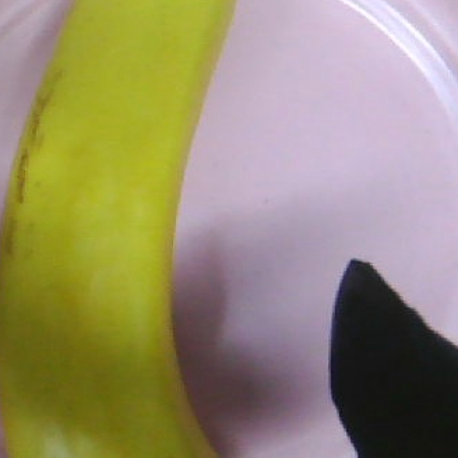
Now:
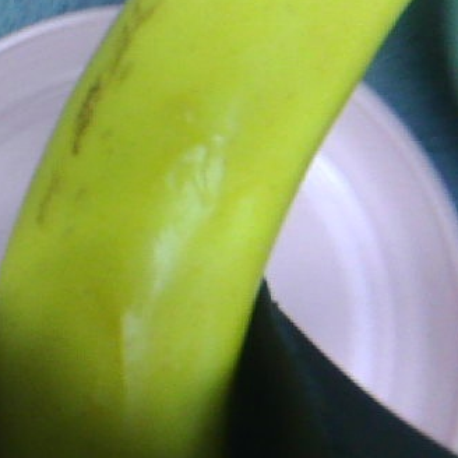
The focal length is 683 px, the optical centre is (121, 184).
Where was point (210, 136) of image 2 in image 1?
moved
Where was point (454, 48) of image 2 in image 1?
out of view
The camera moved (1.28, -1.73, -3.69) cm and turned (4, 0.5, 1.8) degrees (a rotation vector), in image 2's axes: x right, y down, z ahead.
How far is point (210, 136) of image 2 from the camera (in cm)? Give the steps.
Match in image 1: it moved, so can't triangulate
Depth by eye ≈ 9.4 cm
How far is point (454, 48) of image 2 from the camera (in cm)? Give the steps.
Match in image 1: out of view, so can't triangulate
Depth by eye ≈ 21.1 cm
